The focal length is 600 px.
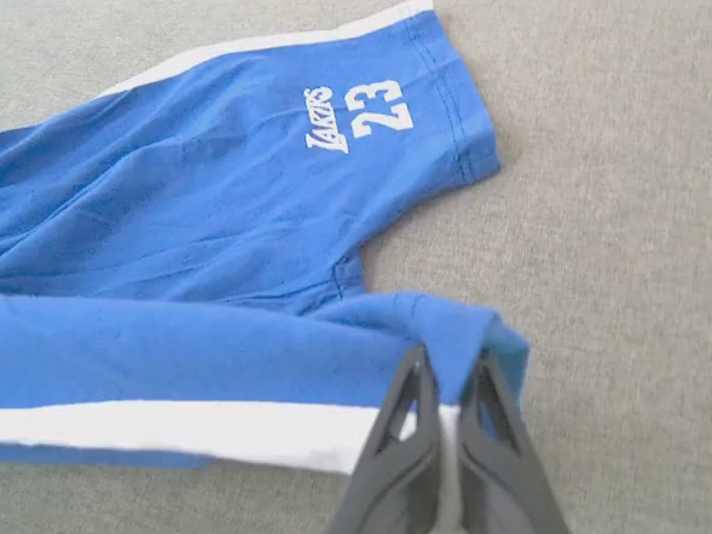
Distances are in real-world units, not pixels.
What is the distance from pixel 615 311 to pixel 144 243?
215 millimetres

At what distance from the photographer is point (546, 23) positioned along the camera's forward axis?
338 millimetres

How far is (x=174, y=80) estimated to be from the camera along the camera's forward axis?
0.36 m

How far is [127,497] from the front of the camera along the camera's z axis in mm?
251

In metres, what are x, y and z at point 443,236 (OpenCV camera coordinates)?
(0.038, -0.014, 0.264)

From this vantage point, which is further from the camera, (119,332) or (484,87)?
(484,87)

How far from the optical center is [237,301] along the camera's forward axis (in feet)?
0.84

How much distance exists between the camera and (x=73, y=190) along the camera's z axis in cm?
32.3

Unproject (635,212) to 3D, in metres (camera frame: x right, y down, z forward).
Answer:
(0.120, -0.024, 0.245)

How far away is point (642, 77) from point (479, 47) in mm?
93

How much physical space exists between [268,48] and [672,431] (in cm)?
29.7

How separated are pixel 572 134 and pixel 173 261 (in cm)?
19.5

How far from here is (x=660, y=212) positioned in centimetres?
24.2

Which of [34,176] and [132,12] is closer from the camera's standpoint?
[34,176]

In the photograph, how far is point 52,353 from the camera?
18.2cm

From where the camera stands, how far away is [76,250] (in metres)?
0.30

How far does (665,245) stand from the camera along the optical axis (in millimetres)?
233

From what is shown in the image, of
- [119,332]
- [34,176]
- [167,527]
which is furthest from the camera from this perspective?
[34,176]

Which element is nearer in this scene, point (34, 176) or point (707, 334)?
point (707, 334)

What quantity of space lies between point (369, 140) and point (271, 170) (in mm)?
50

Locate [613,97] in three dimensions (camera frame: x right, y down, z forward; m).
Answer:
(0.128, -0.085, 0.287)

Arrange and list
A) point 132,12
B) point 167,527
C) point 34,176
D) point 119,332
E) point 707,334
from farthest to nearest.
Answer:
point 132,12 → point 34,176 → point 167,527 → point 707,334 → point 119,332

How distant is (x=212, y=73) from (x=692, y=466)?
0.31 metres
